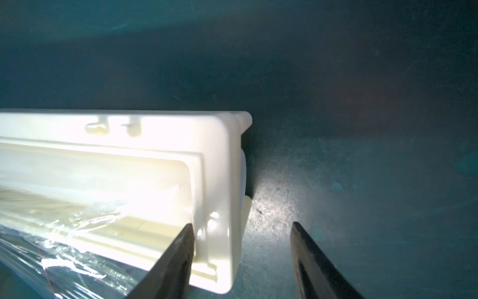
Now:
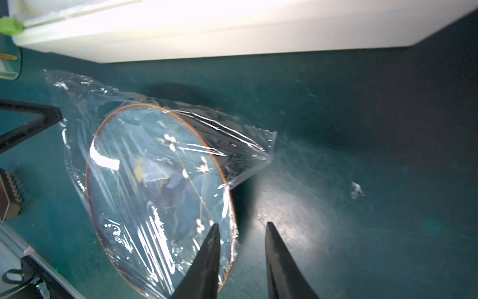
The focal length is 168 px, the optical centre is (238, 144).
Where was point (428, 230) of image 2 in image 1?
[316, 239]
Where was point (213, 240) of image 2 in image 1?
on the gripper
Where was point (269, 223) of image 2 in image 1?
on the gripper
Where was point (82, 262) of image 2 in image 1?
out of view
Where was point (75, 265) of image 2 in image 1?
out of view
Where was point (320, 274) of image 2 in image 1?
[255, 290]
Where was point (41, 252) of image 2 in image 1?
out of view
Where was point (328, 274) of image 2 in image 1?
[260, 289]
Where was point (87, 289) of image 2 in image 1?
out of view
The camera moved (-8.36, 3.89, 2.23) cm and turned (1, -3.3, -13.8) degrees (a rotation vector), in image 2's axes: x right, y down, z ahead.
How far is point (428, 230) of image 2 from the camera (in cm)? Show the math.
In image 1: (316, 239)
Lens distortion: small, but non-square pixels can throw off triangulation
Depth ≈ 12.5 cm
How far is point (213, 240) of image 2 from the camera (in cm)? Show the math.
In image 1: it moves with the camera, so can't triangulate
Depth ≈ 8.1 cm
